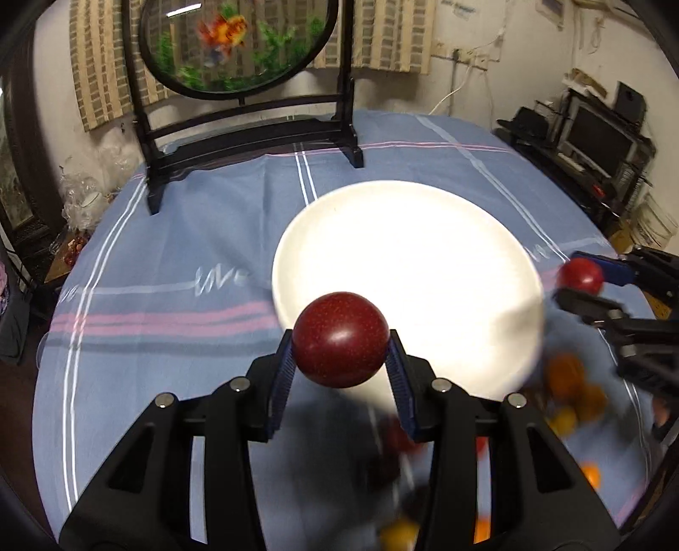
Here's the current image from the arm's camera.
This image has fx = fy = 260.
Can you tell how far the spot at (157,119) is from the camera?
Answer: 75.0 cm.
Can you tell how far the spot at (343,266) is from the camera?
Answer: 25.0 cm.
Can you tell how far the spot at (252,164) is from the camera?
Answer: 38.9 cm.
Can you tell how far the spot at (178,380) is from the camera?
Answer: 17.1 cm.
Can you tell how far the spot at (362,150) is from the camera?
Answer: 42.7 cm.
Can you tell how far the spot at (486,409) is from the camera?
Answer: 6.7 cm.
